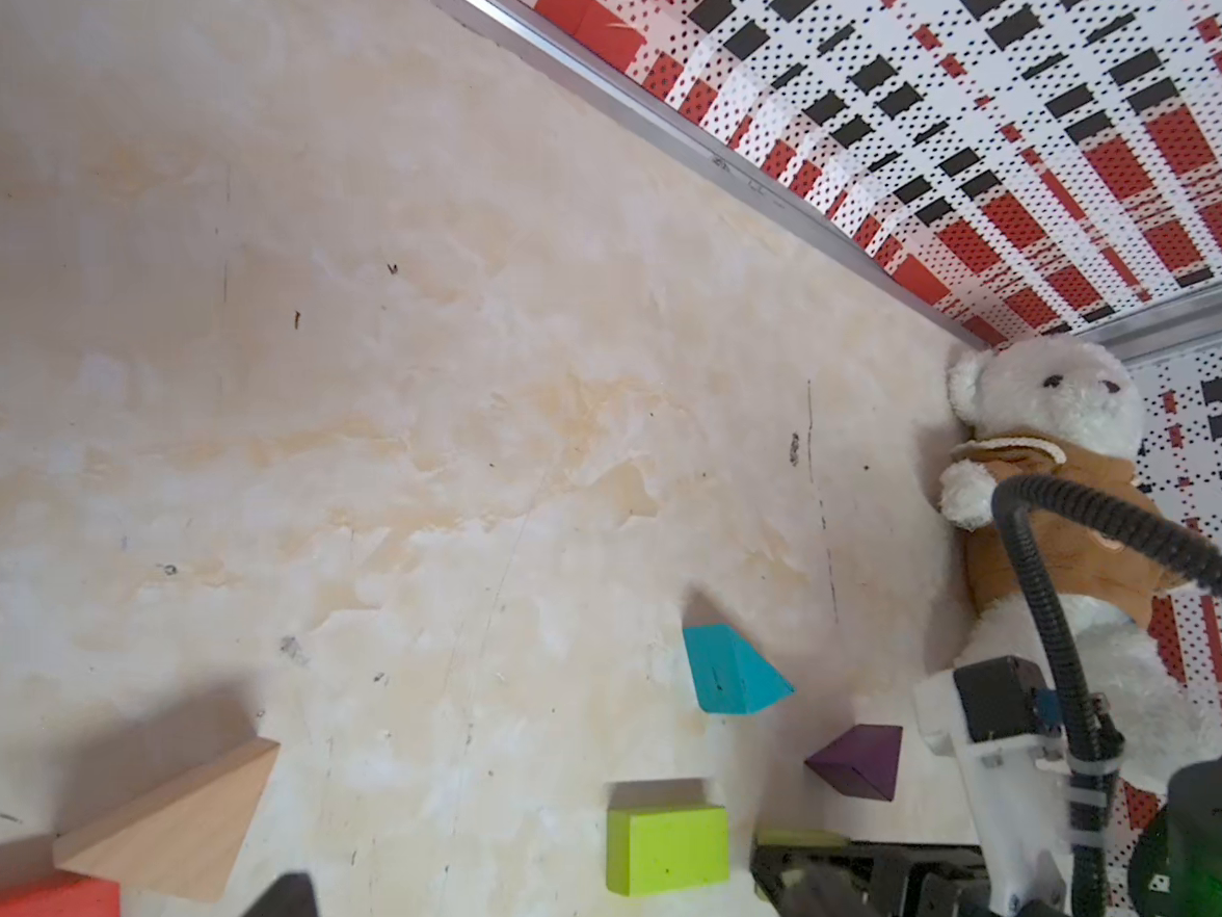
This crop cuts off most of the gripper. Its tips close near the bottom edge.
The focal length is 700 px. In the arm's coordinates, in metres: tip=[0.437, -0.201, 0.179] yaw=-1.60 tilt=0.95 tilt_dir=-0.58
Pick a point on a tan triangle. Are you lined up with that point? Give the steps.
Tan triangle: pixel (180, 830)
Going straight down, the gripper lands at: (244, 816)
Error right in the picture ~ -0.023 m
Error up in the picture ~ 0.000 m
Picture right, in the arm's axes = (cos(yaw), sin(yaw)) = (cos(-1.60), sin(-1.60)) = (-0.029, -1.000)
Picture up, in the arm's axes = (-sin(yaw), cos(yaw)) = (1.000, -0.029)
Move = error right * picture right + error up * picture up = -0.023 * (-0.029, -1.000) + 0.000 * (1.000, -0.029) = (0.001, 0.023) m
Goal = tip + move = (0.437, -0.201) + (0.001, 0.023) = (0.438, -0.178) m
Length of the move = sqrt(0.001**2 + 0.023**2) = 0.023 m
Lined up (within 0.02 m)? 0.023 >= 0.02, so no
